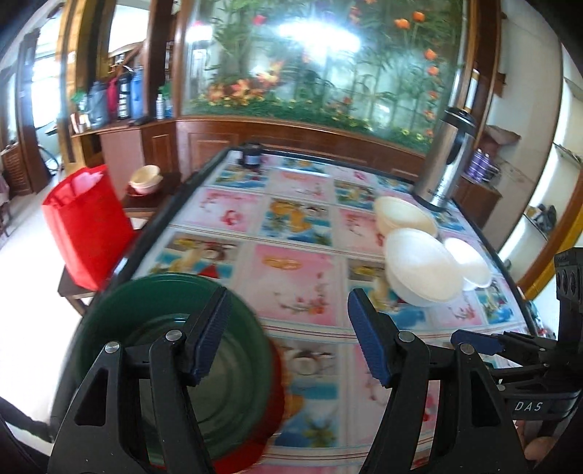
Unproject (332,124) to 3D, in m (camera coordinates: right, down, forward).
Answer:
(0.260, -0.673, 1.194)

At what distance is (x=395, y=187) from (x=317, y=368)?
574 mm

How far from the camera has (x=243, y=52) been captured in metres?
0.938

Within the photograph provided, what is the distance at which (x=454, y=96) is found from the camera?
946 millimetres

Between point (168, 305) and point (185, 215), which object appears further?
point (185, 215)

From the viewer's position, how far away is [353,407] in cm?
17.9

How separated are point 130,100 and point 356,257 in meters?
1.690

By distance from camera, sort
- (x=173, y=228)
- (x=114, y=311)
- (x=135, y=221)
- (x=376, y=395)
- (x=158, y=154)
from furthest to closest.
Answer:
(x=158, y=154) → (x=135, y=221) → (x=173, y=228) → (x=376, y=395) → (x=114, y=311)

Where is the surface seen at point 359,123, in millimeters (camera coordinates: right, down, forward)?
(425, -695, 1188)

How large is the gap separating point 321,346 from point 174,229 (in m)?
0.295

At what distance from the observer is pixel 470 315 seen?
0.920 feet

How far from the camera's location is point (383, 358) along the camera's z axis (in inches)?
2.60

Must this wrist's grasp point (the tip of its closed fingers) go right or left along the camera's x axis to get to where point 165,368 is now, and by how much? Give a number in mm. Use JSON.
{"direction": "left", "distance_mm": 39}

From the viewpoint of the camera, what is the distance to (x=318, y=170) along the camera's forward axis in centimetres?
60.9

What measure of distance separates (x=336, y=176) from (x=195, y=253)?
43.5 cm

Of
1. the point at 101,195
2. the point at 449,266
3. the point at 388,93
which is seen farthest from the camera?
the point at 388,93

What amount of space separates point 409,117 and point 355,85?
1.341 ft

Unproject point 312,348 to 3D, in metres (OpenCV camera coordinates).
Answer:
(0.027, 0.125, 0.233)

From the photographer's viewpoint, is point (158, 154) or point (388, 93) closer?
point (388, 93)

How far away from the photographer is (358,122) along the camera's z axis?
118.6cm

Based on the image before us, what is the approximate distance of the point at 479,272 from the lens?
0.325 meters

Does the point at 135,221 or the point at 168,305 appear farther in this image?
the point at 135,221

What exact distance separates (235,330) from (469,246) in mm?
461

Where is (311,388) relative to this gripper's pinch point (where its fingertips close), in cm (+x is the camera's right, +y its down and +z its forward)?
(2.4, 12.1, 6.5)

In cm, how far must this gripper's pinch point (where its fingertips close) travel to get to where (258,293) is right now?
16.1

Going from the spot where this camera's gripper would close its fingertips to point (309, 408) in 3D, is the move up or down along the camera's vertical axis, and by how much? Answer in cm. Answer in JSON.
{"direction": "down", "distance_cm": 13.6}

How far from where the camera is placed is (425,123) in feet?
3.750
